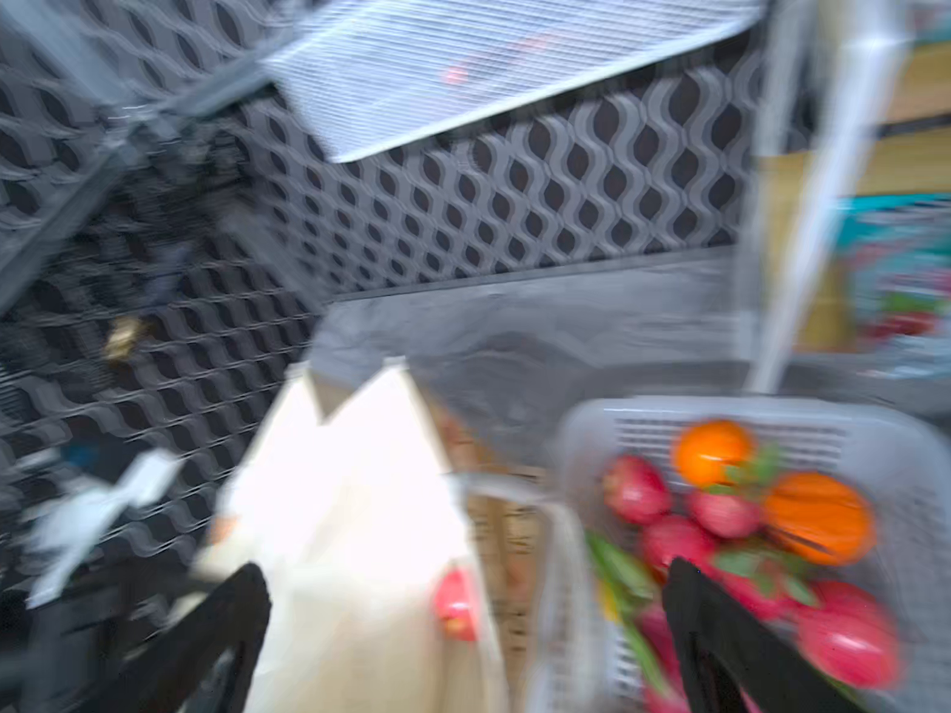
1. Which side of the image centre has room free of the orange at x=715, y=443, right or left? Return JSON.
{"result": "left"}
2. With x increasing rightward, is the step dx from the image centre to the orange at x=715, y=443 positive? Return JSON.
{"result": "yes"}
